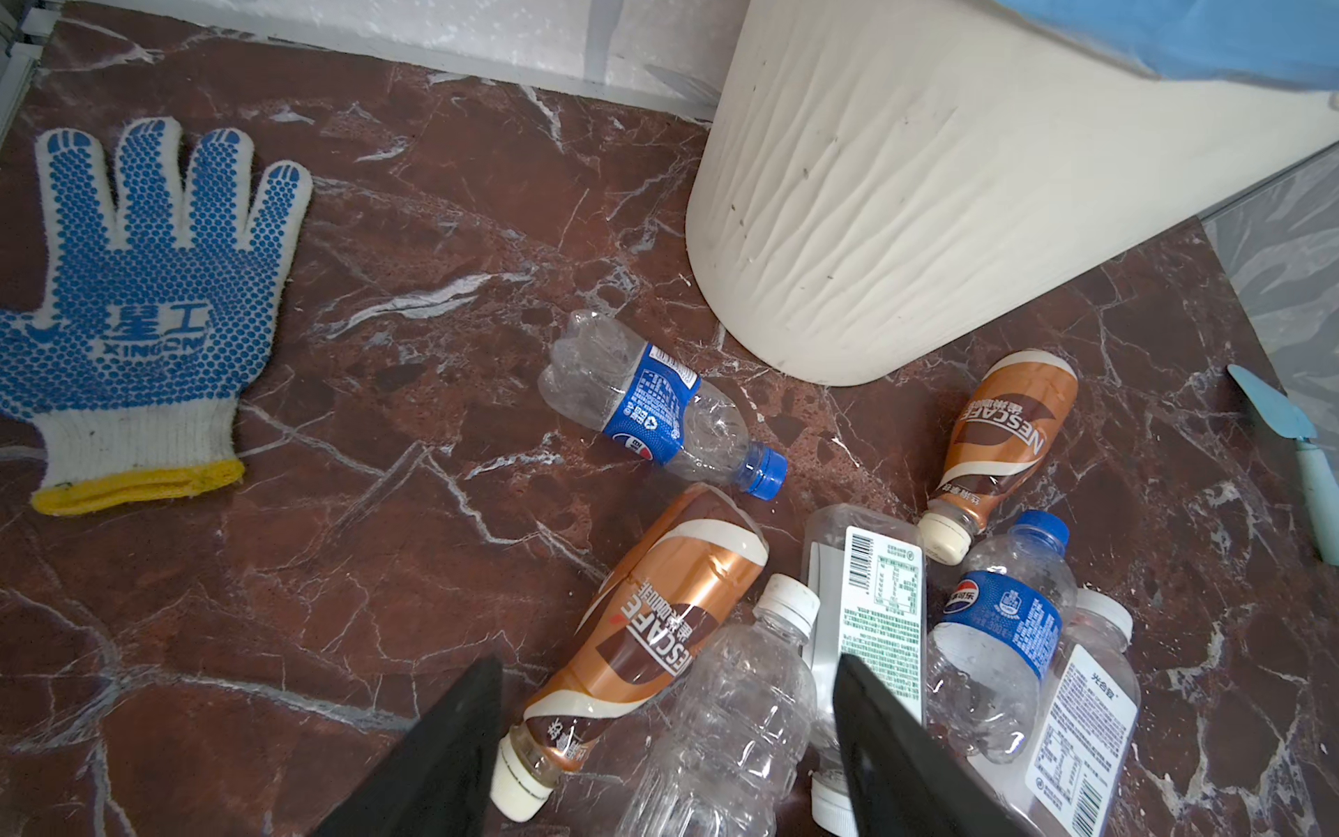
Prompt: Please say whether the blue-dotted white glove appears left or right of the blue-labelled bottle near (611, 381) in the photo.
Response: left

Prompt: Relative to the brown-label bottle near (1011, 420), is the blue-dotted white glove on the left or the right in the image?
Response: left

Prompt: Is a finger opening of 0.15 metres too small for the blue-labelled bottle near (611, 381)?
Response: no

